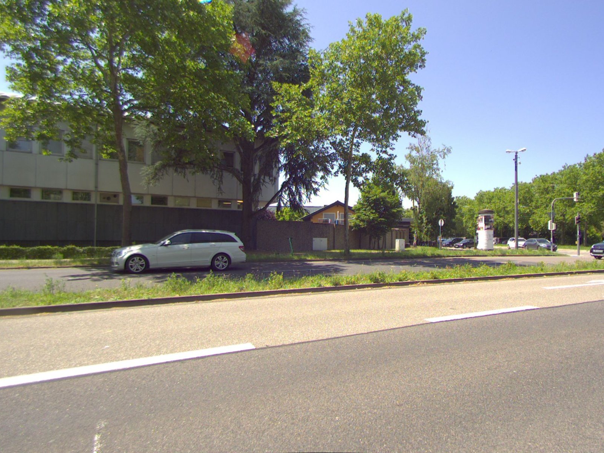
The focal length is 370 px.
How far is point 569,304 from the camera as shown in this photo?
734 cm

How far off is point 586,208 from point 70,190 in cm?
7223

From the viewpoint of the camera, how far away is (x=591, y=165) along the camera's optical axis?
2297 inches

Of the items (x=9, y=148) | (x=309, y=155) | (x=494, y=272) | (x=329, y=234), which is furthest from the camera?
(x=329, y=234)

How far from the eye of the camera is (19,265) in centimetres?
1377

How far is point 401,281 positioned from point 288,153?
13149mm

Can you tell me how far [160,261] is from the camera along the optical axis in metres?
13.0

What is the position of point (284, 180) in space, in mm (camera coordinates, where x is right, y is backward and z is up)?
(-1157, -25286, 3010)

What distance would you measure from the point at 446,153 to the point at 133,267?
36579mm

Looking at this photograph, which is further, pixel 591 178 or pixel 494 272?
pixel 591 178

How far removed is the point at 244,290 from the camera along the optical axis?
8537 millimetres

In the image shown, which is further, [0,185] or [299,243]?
[299,243]

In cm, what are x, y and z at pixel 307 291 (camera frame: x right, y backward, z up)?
(14, -881, -149)

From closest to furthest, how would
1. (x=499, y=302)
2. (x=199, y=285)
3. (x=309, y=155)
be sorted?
1. (x=499, y=302)
2. (x=199, y=285)
3. (x=309, y=155)

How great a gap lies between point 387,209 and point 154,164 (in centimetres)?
2029

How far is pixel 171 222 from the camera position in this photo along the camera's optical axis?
2665cm

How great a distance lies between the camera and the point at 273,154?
81.9 feet

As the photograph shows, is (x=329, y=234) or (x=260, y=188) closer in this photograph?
(x=260, y=188)

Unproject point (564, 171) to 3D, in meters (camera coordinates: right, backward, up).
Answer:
(50.80, -68.97, 10.28)

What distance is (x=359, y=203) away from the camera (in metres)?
35.1

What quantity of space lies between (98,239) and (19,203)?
4.48 metres

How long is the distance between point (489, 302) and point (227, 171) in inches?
910

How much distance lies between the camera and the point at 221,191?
27.7m
